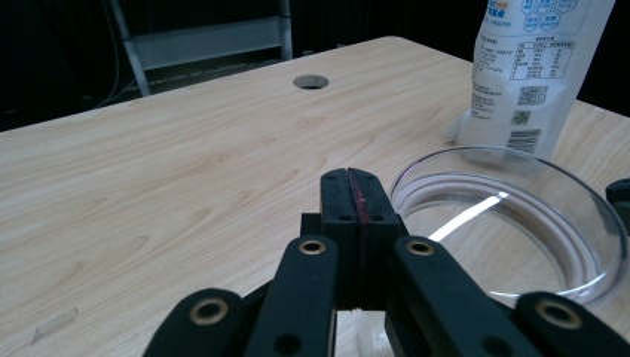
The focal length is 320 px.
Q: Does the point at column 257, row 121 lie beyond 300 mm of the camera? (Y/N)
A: Y
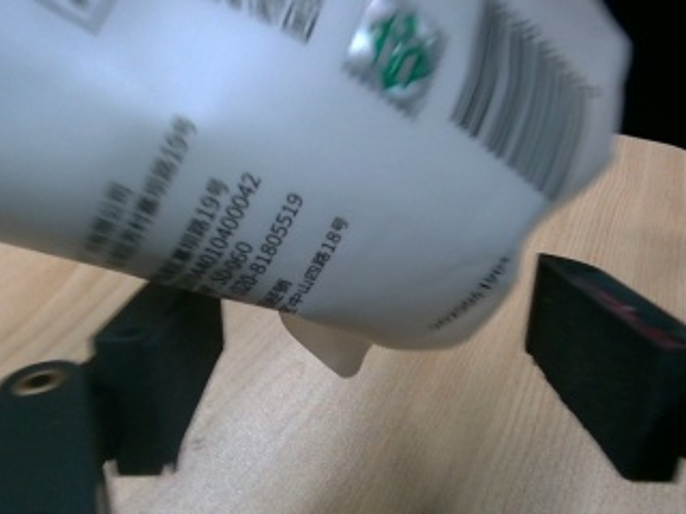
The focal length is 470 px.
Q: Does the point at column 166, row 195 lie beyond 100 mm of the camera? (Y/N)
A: N
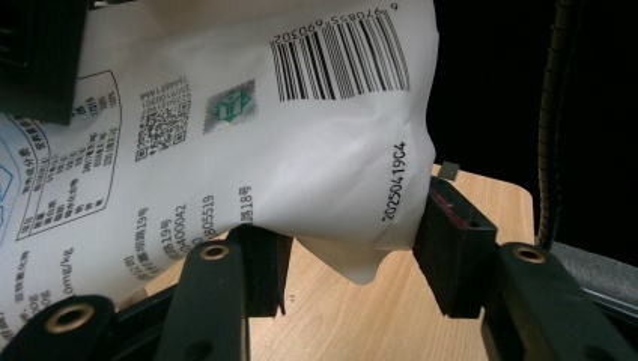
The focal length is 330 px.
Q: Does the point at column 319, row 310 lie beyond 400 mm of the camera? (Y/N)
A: N
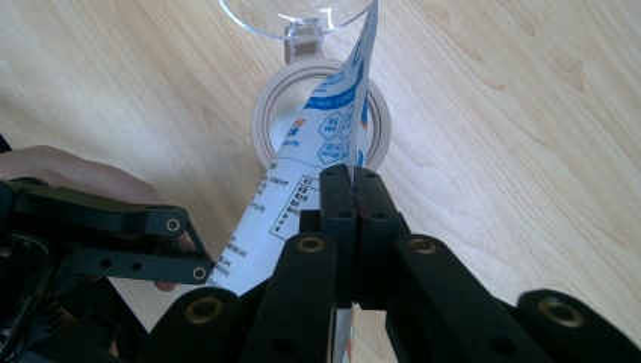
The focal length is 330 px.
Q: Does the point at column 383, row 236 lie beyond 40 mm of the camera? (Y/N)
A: Y
